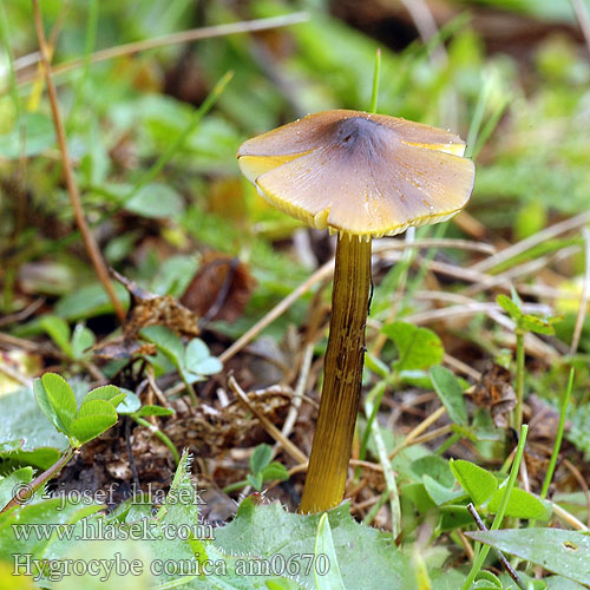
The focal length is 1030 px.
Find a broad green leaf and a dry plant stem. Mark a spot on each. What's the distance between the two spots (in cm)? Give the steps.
Broad green leaf: at (519, 505), depth ~ 17.1 cm
Dry plant stem: at (175, 40), depth ~ 26.0 cm
Offset across the image ~ 12.0 cm
Depth offset = 26.0 - 17.1 = 8.9 cm
Distance = sqrt(offset across the image**2 + depth offset**2) = sqrt(12.0**2 + 8.9**2) = 14.9 cm
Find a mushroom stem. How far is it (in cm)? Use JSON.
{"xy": [341, 375], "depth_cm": 17.9}
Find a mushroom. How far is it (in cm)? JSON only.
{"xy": [358, 209], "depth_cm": 15.6}
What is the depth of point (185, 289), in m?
0.241
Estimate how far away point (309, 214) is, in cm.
15.6
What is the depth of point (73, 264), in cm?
26.2
